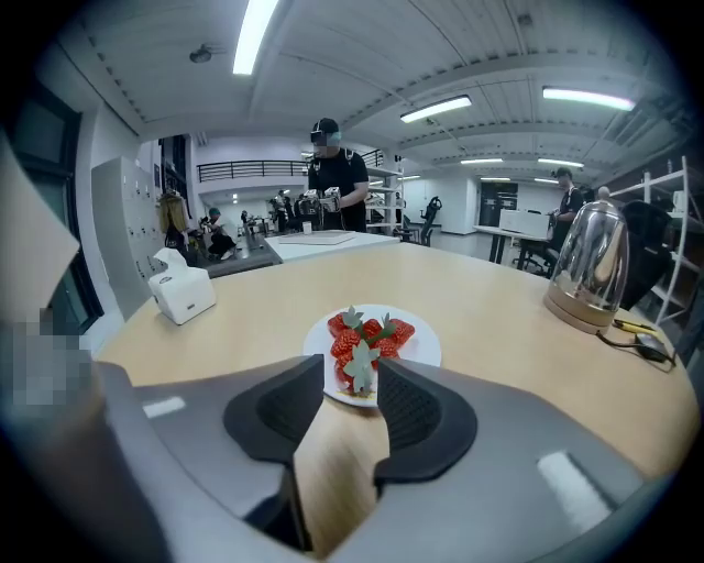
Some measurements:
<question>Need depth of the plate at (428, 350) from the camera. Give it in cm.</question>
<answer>15.8 centimeters</answer>
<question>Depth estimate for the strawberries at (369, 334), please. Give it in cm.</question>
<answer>16.4 centimeters</answer>
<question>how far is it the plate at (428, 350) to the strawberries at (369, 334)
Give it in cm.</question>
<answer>6.6 centimeters</answer>
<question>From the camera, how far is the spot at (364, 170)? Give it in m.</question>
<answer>1.167 meters</answer>
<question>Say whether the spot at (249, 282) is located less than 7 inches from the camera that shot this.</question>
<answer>nope</answer>
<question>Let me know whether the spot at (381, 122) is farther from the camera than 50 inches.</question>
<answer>yep</answer>
